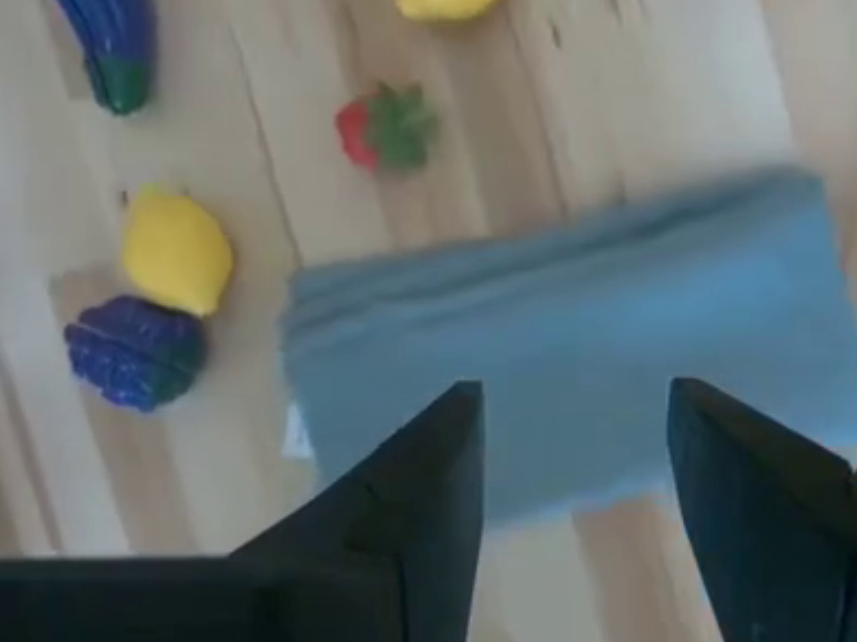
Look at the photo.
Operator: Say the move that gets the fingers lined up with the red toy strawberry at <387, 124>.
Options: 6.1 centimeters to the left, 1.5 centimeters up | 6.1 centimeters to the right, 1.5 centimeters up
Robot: 6.1 centimeters to the left, 1.5 centimeters up
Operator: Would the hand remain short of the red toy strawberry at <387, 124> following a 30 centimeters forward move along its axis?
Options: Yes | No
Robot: No
